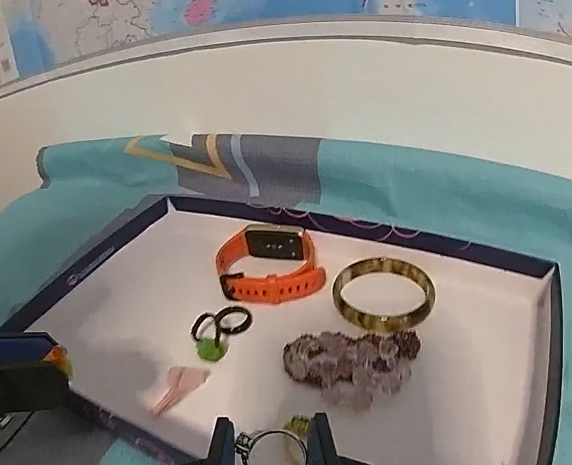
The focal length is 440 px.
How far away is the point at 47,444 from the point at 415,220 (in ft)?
1.03

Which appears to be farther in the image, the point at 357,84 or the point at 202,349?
the point at 357,84

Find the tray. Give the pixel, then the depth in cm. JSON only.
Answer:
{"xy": [547, 372], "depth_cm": 17.5}

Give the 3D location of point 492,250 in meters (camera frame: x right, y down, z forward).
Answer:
(0.126, 0.006, 0.245)

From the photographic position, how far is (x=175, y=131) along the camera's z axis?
46.9 centimetres

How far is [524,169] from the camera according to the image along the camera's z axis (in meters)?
0.31

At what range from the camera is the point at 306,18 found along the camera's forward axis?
13.55 inches

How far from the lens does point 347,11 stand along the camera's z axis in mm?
326

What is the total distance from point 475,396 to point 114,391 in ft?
0.63

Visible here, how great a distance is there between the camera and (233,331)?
0.24 metres

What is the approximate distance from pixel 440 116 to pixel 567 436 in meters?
0.26

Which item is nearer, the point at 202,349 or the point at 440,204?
the point at 202,349

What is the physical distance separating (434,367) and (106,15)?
478mm

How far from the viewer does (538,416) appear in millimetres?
162

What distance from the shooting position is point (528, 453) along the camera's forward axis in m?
0.15

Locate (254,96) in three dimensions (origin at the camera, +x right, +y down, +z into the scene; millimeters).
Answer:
(-29, -132, 406)

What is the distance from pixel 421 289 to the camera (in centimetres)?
26.3

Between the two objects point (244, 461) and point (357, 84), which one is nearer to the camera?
point (244, 461)
